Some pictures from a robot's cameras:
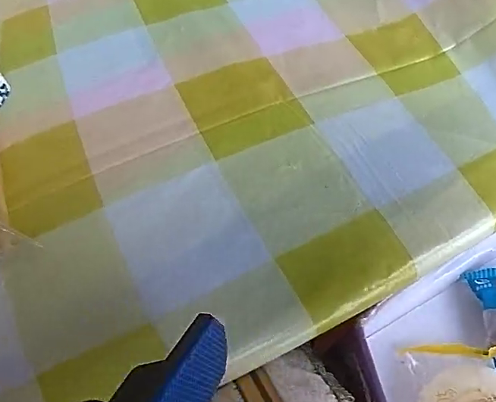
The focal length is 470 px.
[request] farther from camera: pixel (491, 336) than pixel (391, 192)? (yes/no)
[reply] Yes.
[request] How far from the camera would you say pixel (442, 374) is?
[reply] 11.0 inches.
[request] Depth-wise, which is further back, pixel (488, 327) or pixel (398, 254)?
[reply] Pixel (488, 327).
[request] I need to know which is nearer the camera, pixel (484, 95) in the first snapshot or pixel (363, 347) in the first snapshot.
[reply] Pixel (363, 347) in the first snapshot.
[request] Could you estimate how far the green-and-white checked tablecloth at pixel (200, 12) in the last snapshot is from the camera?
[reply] 11.0 inches.
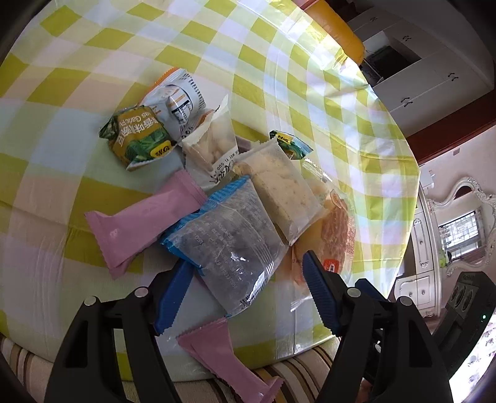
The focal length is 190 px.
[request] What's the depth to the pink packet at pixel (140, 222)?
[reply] 3.8 inches.
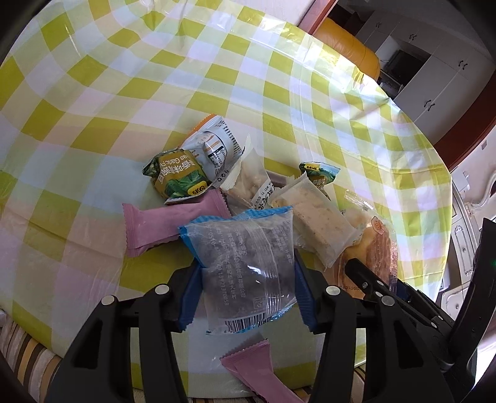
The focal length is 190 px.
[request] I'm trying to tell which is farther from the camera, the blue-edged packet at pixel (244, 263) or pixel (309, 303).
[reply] The blue-edged packet at pixel (244, 263).
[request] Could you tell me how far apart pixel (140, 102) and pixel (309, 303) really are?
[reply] 11.0 inches.
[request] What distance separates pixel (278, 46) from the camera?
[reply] 13.1 inches.
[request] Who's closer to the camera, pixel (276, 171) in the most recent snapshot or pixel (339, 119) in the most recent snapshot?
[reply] Pixel (276, 171) in the most recent snapshot.
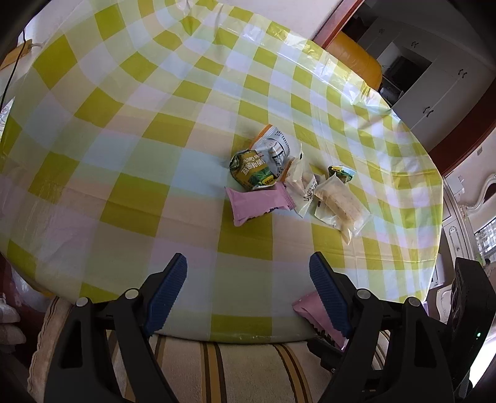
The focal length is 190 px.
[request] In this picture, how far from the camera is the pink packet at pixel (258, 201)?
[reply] 7.2 inches.
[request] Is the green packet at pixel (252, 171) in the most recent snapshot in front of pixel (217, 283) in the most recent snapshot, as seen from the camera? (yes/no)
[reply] No.
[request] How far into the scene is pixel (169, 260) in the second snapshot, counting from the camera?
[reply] 4.6 inches.
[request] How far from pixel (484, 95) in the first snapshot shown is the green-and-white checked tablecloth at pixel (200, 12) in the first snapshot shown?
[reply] 7.5 inches.
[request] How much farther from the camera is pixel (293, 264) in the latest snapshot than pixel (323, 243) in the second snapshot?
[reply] 1.6 inches.
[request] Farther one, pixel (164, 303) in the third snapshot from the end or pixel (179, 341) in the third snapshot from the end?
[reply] Pixel (179, 341) in the third snapshot from the end.
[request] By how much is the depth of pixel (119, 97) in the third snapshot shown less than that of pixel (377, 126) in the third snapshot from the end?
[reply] 8.8 inches.
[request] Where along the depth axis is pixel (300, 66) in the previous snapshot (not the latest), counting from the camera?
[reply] 14.3 inches.
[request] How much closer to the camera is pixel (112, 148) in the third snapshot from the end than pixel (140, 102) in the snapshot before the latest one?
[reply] 3.6 inches.
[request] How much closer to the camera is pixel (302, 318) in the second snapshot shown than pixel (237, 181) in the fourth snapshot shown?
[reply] 1.8 inches.
